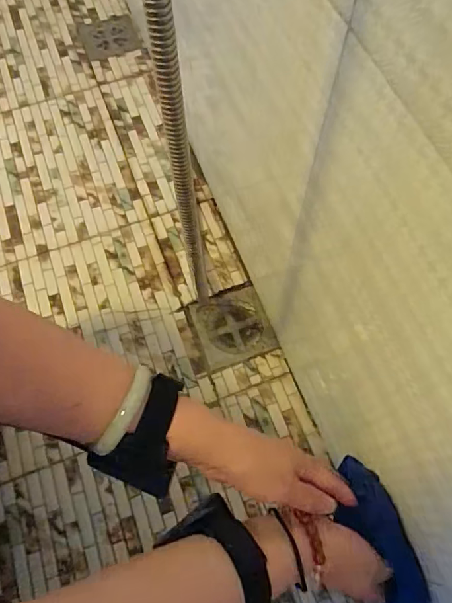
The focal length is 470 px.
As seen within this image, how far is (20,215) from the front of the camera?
716mm

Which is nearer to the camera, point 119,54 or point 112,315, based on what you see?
point 112,315

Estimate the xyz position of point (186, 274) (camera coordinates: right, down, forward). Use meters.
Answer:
(-0.057, -0.039, 0.681)

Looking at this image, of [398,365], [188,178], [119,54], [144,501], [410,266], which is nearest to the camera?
[410,266]

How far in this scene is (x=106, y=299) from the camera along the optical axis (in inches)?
26.03

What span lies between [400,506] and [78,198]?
23.73 inches

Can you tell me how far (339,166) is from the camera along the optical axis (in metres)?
0.305

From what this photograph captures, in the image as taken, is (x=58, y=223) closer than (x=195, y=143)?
Yes

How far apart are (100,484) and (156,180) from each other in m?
0.455

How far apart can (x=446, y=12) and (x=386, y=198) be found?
9.7cm

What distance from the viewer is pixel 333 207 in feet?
1.080

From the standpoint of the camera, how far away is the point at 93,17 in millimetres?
898

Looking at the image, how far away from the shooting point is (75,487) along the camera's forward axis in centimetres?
55.6

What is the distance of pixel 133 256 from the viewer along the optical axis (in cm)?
69.1

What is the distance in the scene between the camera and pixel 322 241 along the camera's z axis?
1.246ft

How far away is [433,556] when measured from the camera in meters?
0.363

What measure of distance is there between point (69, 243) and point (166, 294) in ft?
0.550

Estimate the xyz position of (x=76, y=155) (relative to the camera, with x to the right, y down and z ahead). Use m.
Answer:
(-0.242, -0.237, 0.765)

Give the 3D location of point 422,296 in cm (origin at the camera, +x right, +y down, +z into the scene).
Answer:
(10.8, -0.3, 25.8)

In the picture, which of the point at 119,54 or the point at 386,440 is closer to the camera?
the point at 386,440

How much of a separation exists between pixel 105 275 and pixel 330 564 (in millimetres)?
470

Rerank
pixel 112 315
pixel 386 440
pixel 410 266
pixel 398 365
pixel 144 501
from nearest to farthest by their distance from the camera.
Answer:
pixel 410 266 → pixel 398 365 → pixel 386 440 → pixel 144 501 → pixel 112 315

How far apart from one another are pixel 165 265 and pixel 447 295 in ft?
1.628
